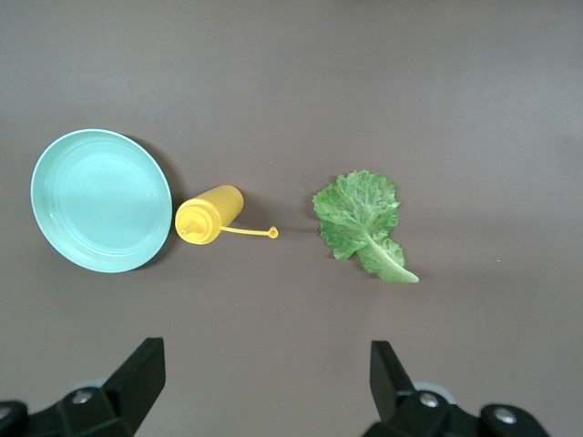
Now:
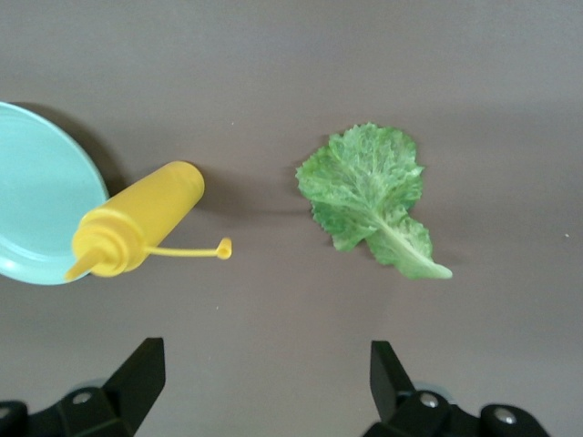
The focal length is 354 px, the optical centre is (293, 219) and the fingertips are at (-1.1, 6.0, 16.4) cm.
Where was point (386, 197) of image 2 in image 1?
[373, 221]
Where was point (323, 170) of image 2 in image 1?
[331, 200]
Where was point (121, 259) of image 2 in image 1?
[207, 231]
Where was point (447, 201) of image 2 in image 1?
[416, 229]
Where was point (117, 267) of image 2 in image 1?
[203, 236]
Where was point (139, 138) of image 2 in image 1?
[202, 167]
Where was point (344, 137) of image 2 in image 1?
[347, 177]
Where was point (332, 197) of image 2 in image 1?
[336, 217]
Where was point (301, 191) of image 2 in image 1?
[315, 212]
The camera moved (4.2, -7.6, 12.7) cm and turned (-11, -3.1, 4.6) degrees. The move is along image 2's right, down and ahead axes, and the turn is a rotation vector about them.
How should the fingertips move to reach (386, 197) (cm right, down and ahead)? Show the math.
In image 1: (373, 221)
Lens distortion: small
Without the rotation = (373, 221) rotated by (11, 3.1, -4.6) degrees = (392, 144)
Shift in y = 144 − 197 = -53 px
Pixels from centre = 144 − 219 = -75 px
Depth = (focal length × move down − pixels from centre × move ahead) / shift = (354 × (-7.6) − (-75) × 12.7) / (-53) = (-2690.4 − (-952.5)) / (-53) = -1737.9 / (-53) = 32.8 cm
Right of the camera = (x − centre x) × depth / focal length = (386 − 293) × 32.8 / 354 = 8.6 cm
Down from the camera = (y − centre y) × depth / focal length = (197 − 219) × 32.8 / 354 = -2.0 cm
Offset = (right, down, depth) − fingertips = (8.6, -2.0, 32.8) − (-1.1, 6.0, 16.4) = (9.7, -8.0, 16.4) cm
If I closed now, would that point be between the fingertips? no
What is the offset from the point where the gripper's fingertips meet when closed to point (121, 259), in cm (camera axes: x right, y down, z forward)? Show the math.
In image 1: (207, 231)
Lens distortion: small
Without the rotation = (207, 231) rotated by (11, 3.1, -4.6) degrees = (225, 169)
Shift in x = 225 − 121 = 104 px
Pixels from centre = 225 − 293 = -68 px
Depth = (focal length × move right − pixels from centre × move ahead) / shift = (354 × 4.2 − (-68) × 12.7) / 104 = (1486.8 − (-863.6)) / 104 = 2350.4 / 104 = 22.6 cm
Right of the camera = (x − centre x) × depth / focal length = (121 − 293) × 22.6 / 354 = -11.0 cm
Down from the camera = (y − centre y) × depth / focal length = (259 − 219) × 22.6 / 354 = 2.6 cm
Offset = (right, down, depth) − fingertips = (-11.0, 2.6, 22.6) − (-1.1, 6.0, 16.4) = (-9.9, -3.4, 6.2) cm
If I closed now, would that point be between the fingertips? no
